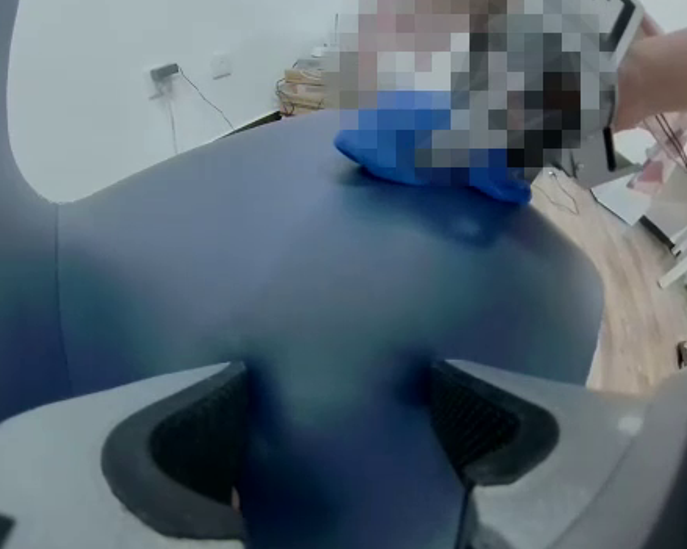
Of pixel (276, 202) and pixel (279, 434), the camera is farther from pixel (276, 202).
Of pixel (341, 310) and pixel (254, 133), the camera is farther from pixel (254, 133).
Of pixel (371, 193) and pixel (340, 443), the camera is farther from pixel (371, 193).
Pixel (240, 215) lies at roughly 16 cm from the camera.
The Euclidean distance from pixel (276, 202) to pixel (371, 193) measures 7 cm.
